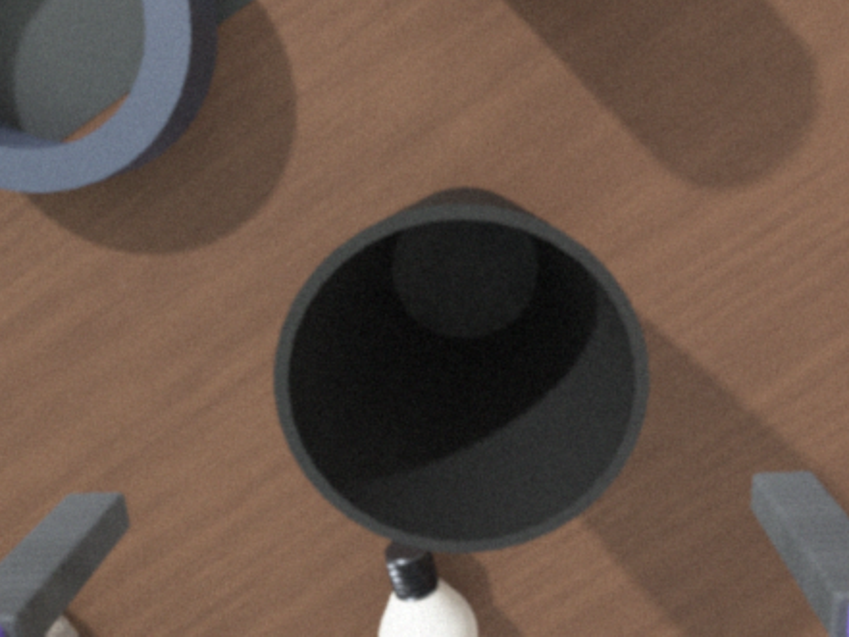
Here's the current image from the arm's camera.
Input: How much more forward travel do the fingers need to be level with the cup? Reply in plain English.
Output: The remaining forward travel before the fingers are even with the cup is 11.0 centimeters.
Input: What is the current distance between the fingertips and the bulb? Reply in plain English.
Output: The Euclidean distance from the gripper fingertips to the bulb is 16.0 centimeters.
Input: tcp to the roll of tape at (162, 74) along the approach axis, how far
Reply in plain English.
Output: Along the gripper's pointing direction, the roll of tape lies ahead of the fingertips by 11.4 centimeters.
